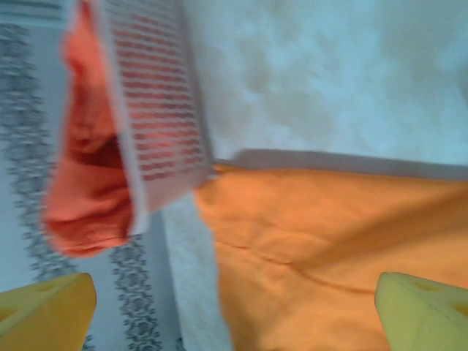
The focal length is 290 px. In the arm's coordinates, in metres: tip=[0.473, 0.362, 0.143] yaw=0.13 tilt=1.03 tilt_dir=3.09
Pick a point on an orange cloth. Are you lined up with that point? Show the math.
Orange cloth: pixel (308, 239)
Where the gripper would land, going straight down: (415, 213)
Error right in the image ≈ -0.071 m
Error up in the image ≈ -0.047 m
Image right, in the arm's axes = (cos(yaw), sin(yaw)) = (cos(0.13), sin(0.13)) = (0.992, 0.130)
Image up, in the arm's axes = (-sin(yaw), cos(yaw)) = (-0.130, 0.992)
Move = error right × image right + error up × image up = -0.071 × (0.992, 0.130) + (-0.047) × (-0.130, 0.992) = (-0.064, -0.056) m
New position = tip + move = (0.473, 0.362) + (-0.064, -0.056) = (0.409, 0.306) m
Length of the move = √((-0.064)² + (-0.056)²) = 0.085 m
Lined up (within 0.02 m)? 0.085 ≥ 0.02, so no
